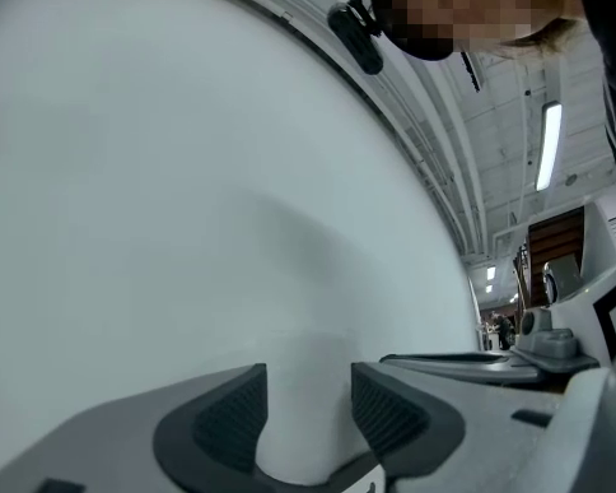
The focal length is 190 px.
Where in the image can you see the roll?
(308, 429)

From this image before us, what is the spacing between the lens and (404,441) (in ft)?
0.136

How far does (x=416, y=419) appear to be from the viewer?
0.039m

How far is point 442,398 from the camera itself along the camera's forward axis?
0.042 m

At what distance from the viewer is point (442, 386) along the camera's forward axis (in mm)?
50
